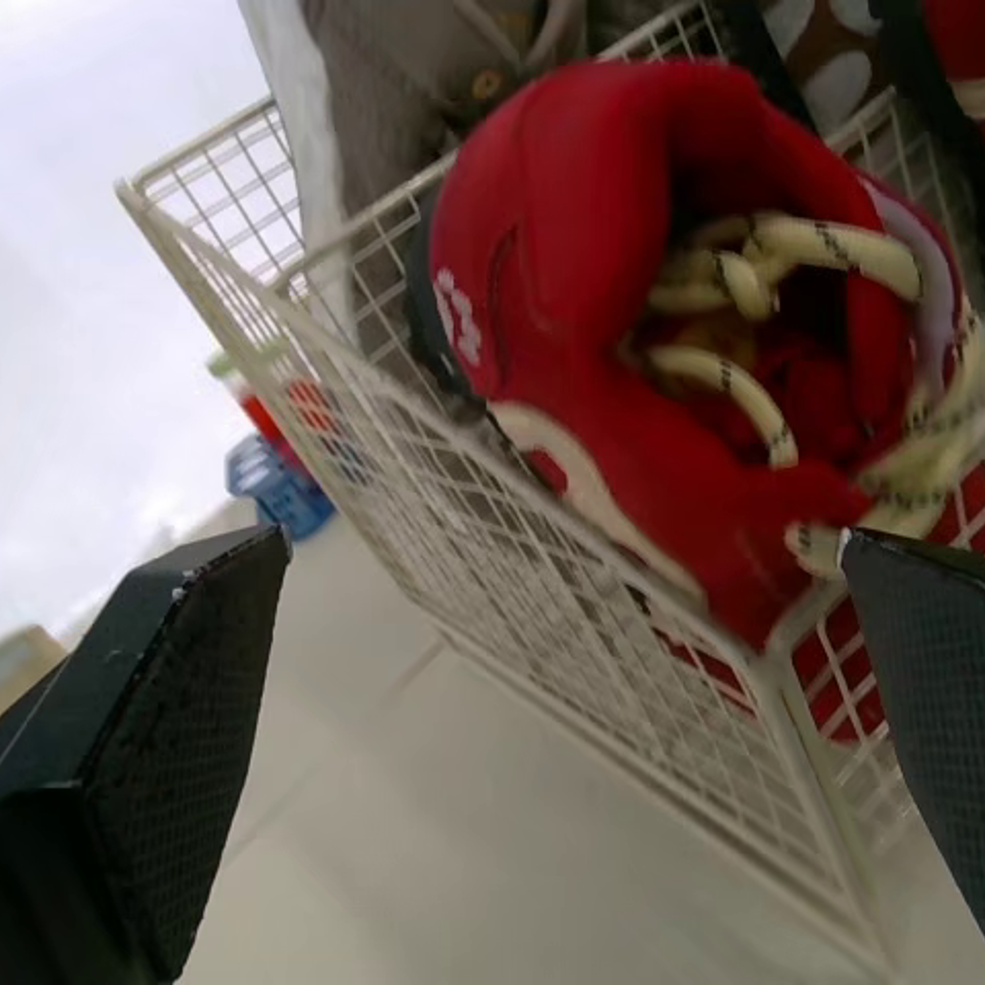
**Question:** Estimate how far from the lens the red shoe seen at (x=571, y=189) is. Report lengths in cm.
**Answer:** roughly 11.9 cm

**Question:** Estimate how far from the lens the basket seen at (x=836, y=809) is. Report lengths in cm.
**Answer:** roughly 15.5 cm

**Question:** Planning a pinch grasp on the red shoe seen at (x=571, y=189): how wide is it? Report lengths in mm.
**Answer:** roughly 99 mm

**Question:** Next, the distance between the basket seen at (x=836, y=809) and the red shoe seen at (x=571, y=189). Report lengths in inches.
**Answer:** roughly 4.9 in

